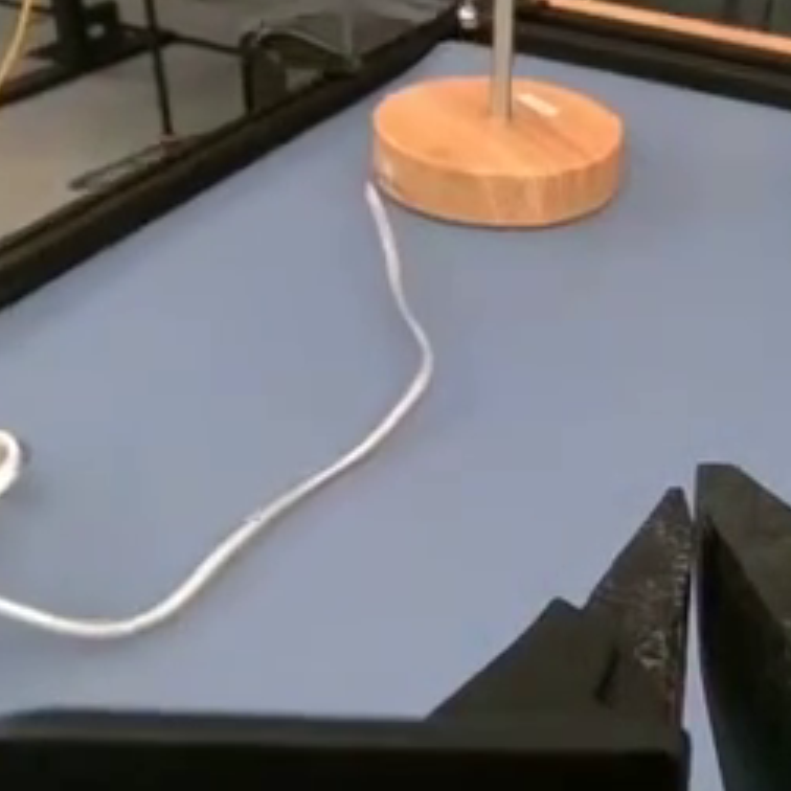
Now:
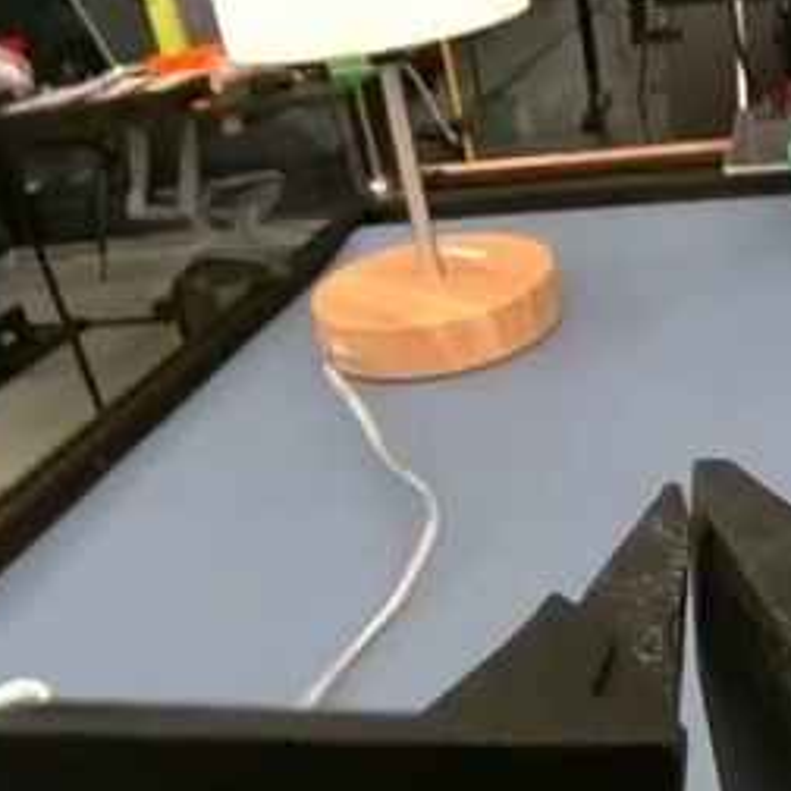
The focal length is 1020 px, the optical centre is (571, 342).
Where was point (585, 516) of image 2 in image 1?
[568, 417]
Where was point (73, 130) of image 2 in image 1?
out of view
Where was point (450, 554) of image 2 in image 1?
[429, 415]
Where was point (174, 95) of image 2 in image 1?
out of view
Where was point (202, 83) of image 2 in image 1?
out of view
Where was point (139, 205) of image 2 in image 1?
out of view
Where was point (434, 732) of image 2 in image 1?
on the gripper
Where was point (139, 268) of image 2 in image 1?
out of view
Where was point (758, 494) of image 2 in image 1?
on the gripper
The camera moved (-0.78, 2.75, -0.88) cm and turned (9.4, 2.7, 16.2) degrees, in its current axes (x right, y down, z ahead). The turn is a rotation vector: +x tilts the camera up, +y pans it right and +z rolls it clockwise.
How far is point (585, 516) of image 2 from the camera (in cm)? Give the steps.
Same point in image 1: (568, 417)
Lens distortion: small
With the camera's turn undone = (568, 417) rotated by (-9.4, -2.7, -16.2) degrees = (565, 591)
Shift in y = 591 − 516 = 75 px
Pixels from centre = 591 − 342 = 249 px
Depth = (focal length × move down − pixels from centre × move ahead) / shift = (1020 × 2.75 − 249 × (-0.88)) / 75 = (2805 − (-219.12)) / 75 = 3024.12 / 75 = 40.3 cm
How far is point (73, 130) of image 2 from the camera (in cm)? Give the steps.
Same point in image 1: out of view, so can't triangulate
Depth ≈ 227.7 cm
